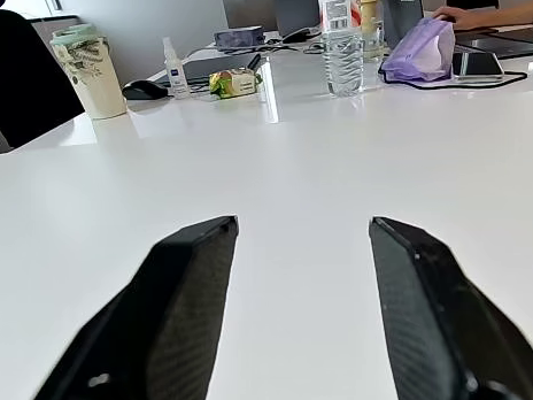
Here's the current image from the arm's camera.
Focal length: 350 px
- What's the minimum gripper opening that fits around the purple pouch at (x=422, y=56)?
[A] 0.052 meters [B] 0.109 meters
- B
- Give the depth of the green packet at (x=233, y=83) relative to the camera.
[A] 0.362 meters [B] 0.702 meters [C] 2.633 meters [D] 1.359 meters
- B
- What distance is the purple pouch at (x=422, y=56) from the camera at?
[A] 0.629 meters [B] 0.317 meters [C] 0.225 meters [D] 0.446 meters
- A
